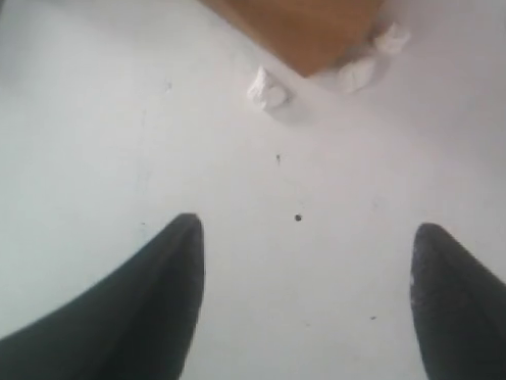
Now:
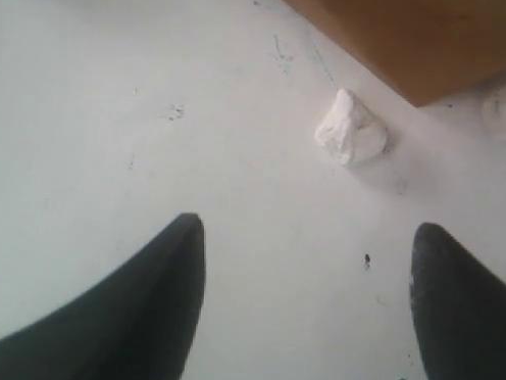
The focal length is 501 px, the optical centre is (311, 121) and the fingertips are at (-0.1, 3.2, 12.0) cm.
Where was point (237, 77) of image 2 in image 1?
[199, 63]
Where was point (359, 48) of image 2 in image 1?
[269, 45]
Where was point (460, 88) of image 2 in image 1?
[324, 65]
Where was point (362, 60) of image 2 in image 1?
[272, 52]
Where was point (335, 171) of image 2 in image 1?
[258, 112]
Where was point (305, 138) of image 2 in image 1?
[241, 95]
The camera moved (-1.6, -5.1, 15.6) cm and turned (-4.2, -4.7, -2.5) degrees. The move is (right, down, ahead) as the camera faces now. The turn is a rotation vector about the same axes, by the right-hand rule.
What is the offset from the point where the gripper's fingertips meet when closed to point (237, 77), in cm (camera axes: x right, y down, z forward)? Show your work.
Same point in image 1: (199, 63)
Lens distortion: small
Corrected for the turn = (199, 63) rotated by (4.2, 4.7, 2.5) degrees = (244, 23)
Shift in y = 23 - 77 = -54 px
Pixels from centre = 23 - 121 = -98 px
Depth = (focal length * move down - pixels from centre * move ahead) / shift = (501 * (-5.1) - (-98) * 15.6) / (-54) = (-2555.1 - (-1528.8)) / (-54) = -1026.3 / (-54) = 19.0 cm
Right of the camera = (x - centre x) * depth / focal length = (237 - 311) * 19.0 / 501 = -2.8 cm
Down from the camera = (y - centre y) * depth / focal length = (77 - 121) * 19.0 / 501 = -1.7 cm
Offset = (right, down, depth) - fingertips = (-2.8, -1.7, 19.0) - (-0.1, 3.2, 12.0) = (-2.7, -4.9, 7.0) cm
Between the fingers? no
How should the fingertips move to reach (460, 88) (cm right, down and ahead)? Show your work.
Same point in image 1: (324, 65)
Lens distortion: small
Corrected for the turn = (324, 65) rotated by (4.2, 4.7, 2.5) degrees = (369, 29)
Shift in x = 369 - 460 = -91 px
Pixels from centre = 369 - 311 = 58 px
Depth = (focal length * move right - pixels from centre * move ahead) / shift = (501 * (-1.6) - 58 * 15.6) / (-91) = (-801.6 - 904.8) / (-91) = -1706.4 / (-91) = 18.8 cm
Right of the camera = (x - centre x) * depth / focal length = (460 - 311) * 18.8 / 501 = 5.6 cm
Down from the camera = (y - centre y) * depth / focal length = (88 - 121) * 18.8 / 501 = -1.2 cm
Offset = (right, down, depth) - fingertips = (5.6, -1.2, 18.8) - (-0.1, 3.2, 12.0) = (5.7, -4.4, 6.8) cm
Between the fingers? no
